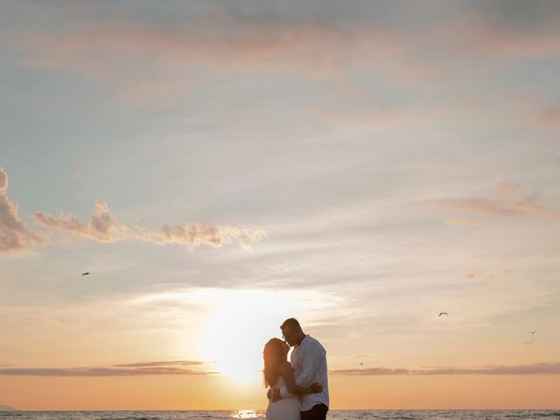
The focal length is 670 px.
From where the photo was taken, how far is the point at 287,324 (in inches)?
347

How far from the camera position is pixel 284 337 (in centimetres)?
890

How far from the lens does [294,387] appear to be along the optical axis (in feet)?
28.6

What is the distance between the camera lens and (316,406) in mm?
8742

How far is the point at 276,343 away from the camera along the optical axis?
8820mm

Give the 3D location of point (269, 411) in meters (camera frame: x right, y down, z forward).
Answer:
(-0.13, 2.69, 8.92)

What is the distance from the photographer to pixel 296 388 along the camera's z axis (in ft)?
28.6

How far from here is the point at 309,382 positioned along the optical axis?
28.7ft

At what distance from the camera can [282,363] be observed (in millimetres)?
8781

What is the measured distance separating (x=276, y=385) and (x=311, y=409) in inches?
21.5

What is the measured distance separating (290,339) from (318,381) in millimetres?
661

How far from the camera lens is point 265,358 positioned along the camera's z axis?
882 centimetres

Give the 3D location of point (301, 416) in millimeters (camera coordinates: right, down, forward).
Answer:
(284, 2727, 8867)

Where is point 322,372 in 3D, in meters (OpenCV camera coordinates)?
(0.56, 2.14, 8.83)

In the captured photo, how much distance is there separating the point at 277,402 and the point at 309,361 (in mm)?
736
